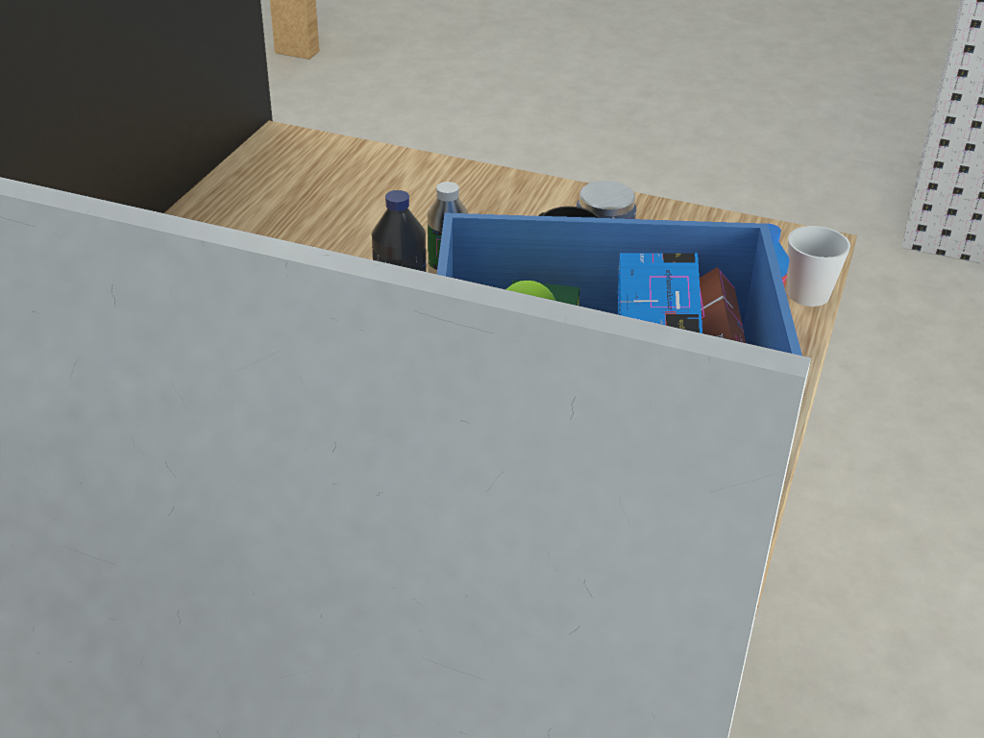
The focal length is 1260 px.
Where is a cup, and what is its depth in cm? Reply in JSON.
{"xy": [815, 263], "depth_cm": 166.0}
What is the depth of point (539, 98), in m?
3.718
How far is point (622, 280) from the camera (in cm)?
143.0
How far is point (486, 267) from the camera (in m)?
1.598
